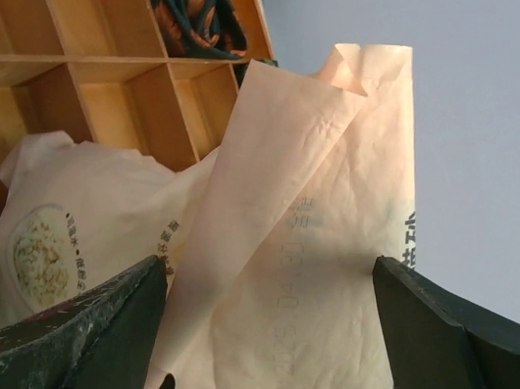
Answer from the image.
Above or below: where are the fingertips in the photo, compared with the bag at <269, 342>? Above
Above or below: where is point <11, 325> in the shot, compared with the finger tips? Below
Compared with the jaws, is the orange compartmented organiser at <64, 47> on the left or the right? Left
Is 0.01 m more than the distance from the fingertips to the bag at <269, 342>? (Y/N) N
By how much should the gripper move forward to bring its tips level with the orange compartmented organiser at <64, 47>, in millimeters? Approx. 150 mm
